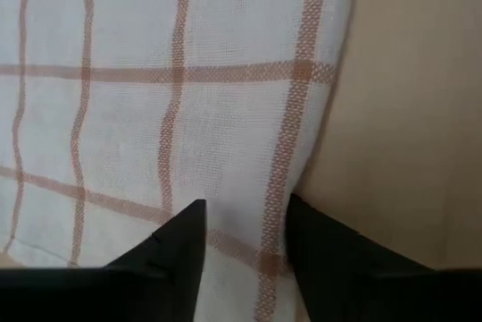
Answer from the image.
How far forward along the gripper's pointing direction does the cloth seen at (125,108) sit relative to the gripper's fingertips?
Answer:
Approx. 3.2cm
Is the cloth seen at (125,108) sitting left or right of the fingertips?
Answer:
Left
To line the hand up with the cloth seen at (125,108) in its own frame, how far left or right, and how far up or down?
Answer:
5.3cm left, then 3.5cm up
